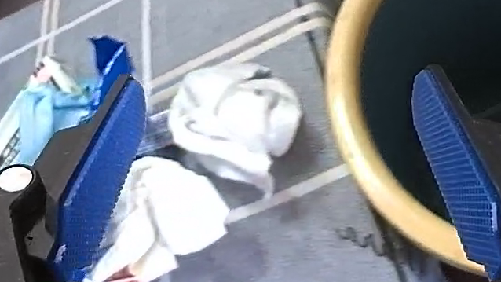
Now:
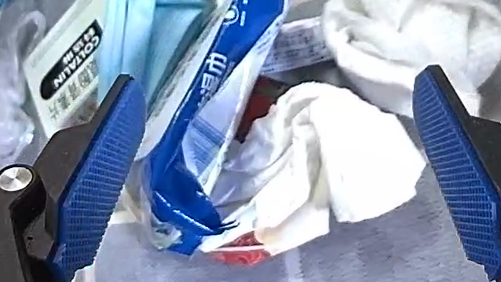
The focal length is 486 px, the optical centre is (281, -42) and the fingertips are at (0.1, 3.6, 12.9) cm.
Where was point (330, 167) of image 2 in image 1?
[158, 216]
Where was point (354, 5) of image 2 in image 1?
[189, 97]
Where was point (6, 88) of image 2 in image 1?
out of view
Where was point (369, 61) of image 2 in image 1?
[195, 138]
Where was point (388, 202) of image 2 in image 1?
[201, 242]
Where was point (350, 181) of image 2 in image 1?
[173, 225]
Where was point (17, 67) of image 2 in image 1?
out of view
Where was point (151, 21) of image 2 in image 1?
[51, 121]
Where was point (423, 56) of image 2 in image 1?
[232, 133]
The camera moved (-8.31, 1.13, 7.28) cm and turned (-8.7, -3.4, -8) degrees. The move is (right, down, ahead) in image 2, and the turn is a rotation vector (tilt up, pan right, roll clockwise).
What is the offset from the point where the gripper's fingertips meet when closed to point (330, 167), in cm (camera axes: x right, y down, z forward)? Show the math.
Same point in image 1: (158, 216)
Lens distortion: too large to triangulate
Estimated depth ≈ 16.7 cm
Right of the camera ≈ 1.8 cm
Down from the camera ≈ 7.7 cm
From the fingertips = (right, down, depth) − fingertips = (1.8, 7.7, 16.7) − (0.1, 3.6, 12.9) = (1.7, 4.1, 3.8) cm
If I closed now, would that point be between the fingertips? no
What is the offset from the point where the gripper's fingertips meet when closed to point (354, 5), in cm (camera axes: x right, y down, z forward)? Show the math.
Same point in image 1: (189, 97)
Lens distortion: small
Without the rotation = (189, 97) rotated by (8.7, 3.4, 8) degrees = (208, 8)
Parallax in x = 208 − 354 = -146 px
Pixels from centre = 208 − 281 = -73 px
Depth = (focal length × move right − pixels from centre × move ahead) / parallax = (486 × (-8.31) − (-73) × 7.28) / (-146) = (-4038.66 − (-531.44)) / (-146) = -3507.22 / (-146) = 24.0 cm
Right of the camera = (x − centre x) × depth / focal length = (354 − 281) × 24.0 / 486 = 3.6 cm
Down from the camera = (y − centre y) × depth / focal length = (5 − (-42)) × 24.0 / 486 = 2.3 cm
From the fingertips = (right, down, depth) − fingertips = (3.6, 2.3, 24.0) − (0.1, 3.6, 12.9) = (3.5, -1.3, 11.1) cm
If I closed now, would that point be between the fingertips? no
